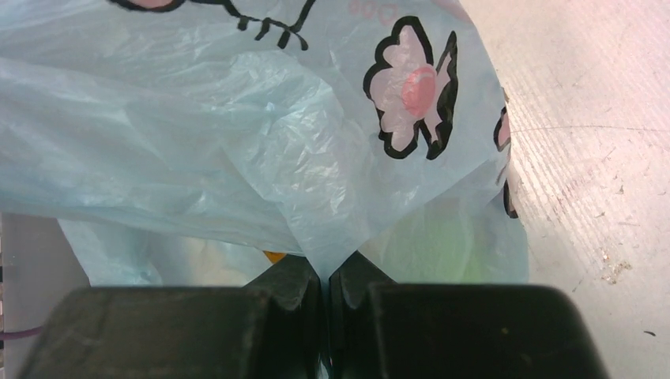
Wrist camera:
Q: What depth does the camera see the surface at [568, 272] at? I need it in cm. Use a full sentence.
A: The range from the camera to the surface at [568, 272] is 20.5 centimeters.
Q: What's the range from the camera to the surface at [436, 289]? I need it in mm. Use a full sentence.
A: Looking through the camera, the surface at [436, 289] is about 34 millimeters away.
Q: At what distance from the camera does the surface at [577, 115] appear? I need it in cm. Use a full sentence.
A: The range from the camera to the surface at [577, 115] is 21.2 centimeters.
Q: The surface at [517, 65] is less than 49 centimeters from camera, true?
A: Yes.
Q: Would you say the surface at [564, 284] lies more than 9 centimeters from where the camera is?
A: Yes.
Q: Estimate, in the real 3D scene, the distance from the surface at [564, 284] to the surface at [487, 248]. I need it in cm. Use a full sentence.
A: The segment joining the surface at [564, 284] and the surface at [487, 248] has a length of 4.7 centimeters.
